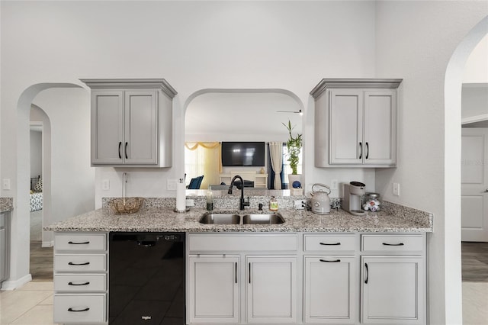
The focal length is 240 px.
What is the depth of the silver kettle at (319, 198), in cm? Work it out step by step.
Opposite edges: (320, 183), (320, 214)
Physical size: about 30.1 cm
Apparent size = 214 - 183 = 31 px
Depth = focal length * physical size / apparent size = 240 * 30.1 / 31 = 233.0 cm
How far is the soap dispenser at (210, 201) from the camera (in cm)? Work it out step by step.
Opposite edges: (209, 189), (209, 211)
Physical size: about 21.9 cm
Apparent size = 211 - 189 = 22 px
Depth = focal length * physical size / apparent size = 240 * 21.9 / 22 = 238.9 cm
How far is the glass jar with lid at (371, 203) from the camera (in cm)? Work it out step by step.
Opposite edges: (371, 192), (371, 211)
Physical size: about 19.0 cm
Apparent size = 211 - 192 = 19 px
Depth = focal length * physical size / apparent size = 240 * 19.0 / 19 = 240.0 cm
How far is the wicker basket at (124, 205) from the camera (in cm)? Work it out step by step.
Opposite edges: (108, 205), (142, 204)
Physical size: about 32.5 cm
Apparent size = sqrt((142 - 108)^2 + (205 - 204)^2) = 34 px
Depth = focal length * physical size / apparent size = 240 * 32.5 / 34 = 229.4 cm
